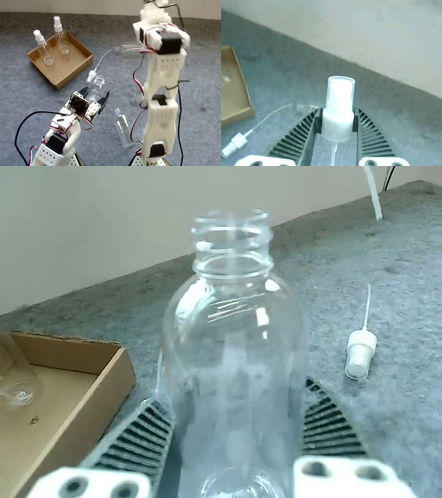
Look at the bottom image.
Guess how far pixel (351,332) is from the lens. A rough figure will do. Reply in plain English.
It's about 31cm away.
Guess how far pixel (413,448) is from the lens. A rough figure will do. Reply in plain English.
It's about 21cm away.
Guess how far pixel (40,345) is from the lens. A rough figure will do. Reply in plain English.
It's about 30cm away.
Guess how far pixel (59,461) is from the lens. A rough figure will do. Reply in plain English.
It's about 21cm away.
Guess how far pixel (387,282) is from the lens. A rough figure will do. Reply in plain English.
It's about 37cm away.
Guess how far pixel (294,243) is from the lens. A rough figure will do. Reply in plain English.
It's about 49cm away.
